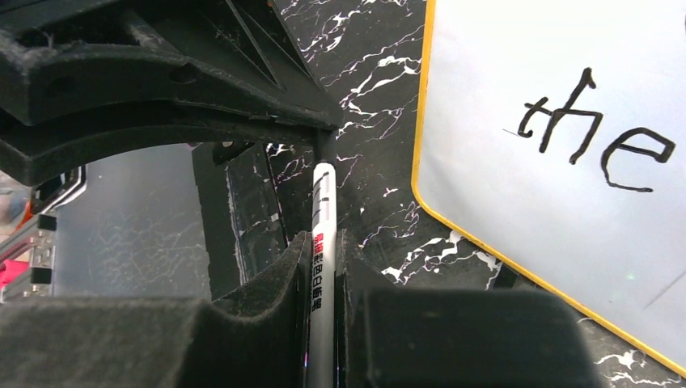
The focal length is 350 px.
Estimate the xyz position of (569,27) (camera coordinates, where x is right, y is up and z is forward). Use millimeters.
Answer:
(105, 79, 161)

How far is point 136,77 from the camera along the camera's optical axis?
0.314 feet

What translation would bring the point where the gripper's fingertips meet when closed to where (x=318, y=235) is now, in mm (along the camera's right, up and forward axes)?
(-2, 3, -12)

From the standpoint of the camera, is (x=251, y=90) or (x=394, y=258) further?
(x=394, y=258)

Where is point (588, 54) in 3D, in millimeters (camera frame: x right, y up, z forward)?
(113, 66, 160)

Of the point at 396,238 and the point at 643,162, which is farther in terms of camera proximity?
the point at 396,238

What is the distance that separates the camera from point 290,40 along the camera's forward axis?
15.0 cm

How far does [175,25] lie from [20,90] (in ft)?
0.184

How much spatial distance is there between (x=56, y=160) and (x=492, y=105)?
0.211 metres

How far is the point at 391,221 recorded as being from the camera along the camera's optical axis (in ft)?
1.140

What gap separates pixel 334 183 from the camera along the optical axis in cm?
15.4

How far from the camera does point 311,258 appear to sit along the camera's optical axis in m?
0.126

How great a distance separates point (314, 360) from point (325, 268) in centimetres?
3.2

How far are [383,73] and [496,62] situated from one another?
0.733ft

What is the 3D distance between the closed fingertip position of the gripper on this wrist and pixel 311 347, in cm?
5.3

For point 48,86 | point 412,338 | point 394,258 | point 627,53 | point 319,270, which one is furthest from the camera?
point 394,258

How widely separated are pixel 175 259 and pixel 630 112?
0.501 meters

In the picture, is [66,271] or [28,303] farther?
[66,271]

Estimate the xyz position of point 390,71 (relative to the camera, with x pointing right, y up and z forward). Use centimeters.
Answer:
(5.4, 14.5, 40.1)

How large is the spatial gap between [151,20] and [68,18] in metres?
0.031

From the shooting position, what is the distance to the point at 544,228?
8.89 inches

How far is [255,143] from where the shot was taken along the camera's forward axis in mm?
475

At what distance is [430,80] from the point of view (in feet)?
0.774

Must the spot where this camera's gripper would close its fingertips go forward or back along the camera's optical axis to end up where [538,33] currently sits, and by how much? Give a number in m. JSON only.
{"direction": "forward", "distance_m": 0.023}

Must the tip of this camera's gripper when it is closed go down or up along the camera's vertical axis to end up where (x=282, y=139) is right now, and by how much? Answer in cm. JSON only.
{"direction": "up", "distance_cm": 4.4}

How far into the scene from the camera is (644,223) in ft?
0.584

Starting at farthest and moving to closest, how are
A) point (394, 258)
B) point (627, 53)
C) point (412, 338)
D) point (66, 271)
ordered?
point (66, 271)
point (394, 258)
point (627, 53)
point (412, 338)
